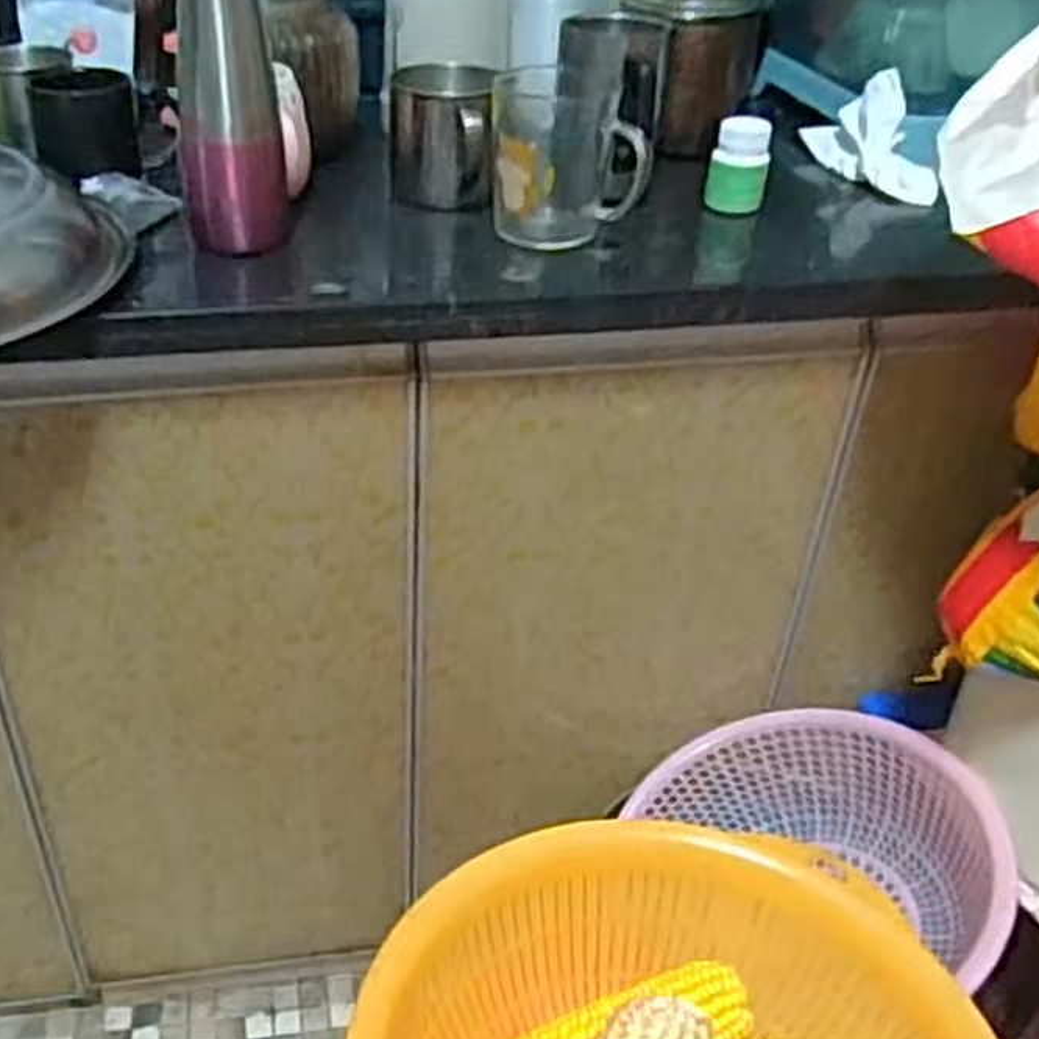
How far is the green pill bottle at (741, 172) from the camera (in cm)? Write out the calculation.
Opposite edges: (748, 115), (730, 216)
True size: about 7.8 cm
Apparent size = sqrt((748 - 730)^2 + (216 - 115)^2) = 103 px
Focal length: about 1120 px
Depth = focal length * true size / apparent size = 1120 * 7.8 / 103 = 84.8 cm
